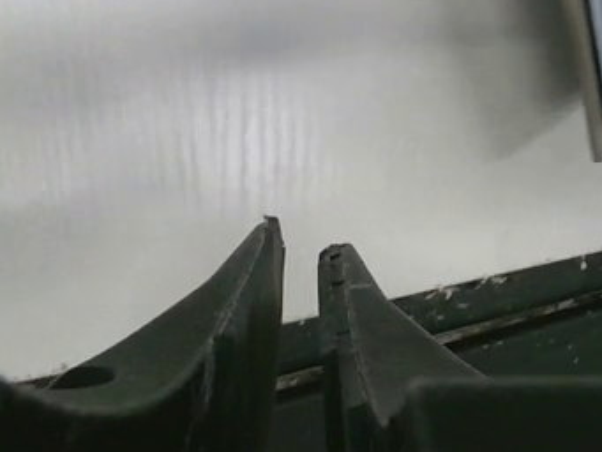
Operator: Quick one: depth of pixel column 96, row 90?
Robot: Its depth is about 21.3 cm.
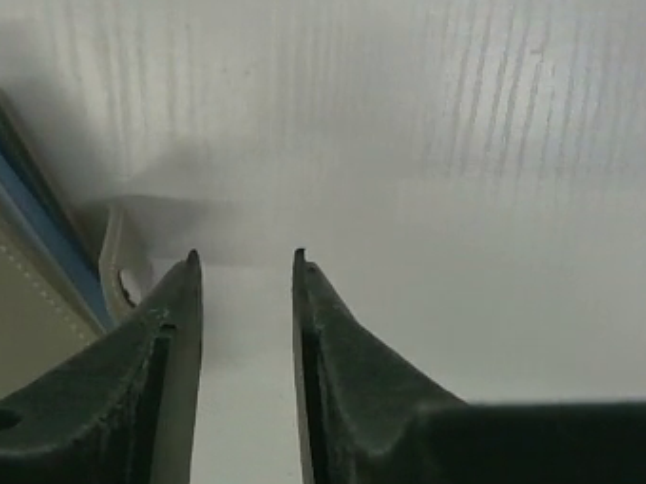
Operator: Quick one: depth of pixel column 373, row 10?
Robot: Its depth is about 17.6 cm.
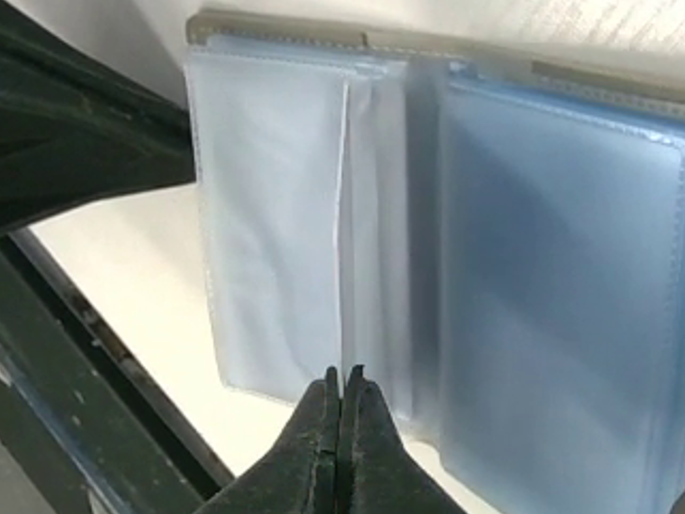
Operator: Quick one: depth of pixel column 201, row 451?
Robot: Its depth is about 31.4 cm.
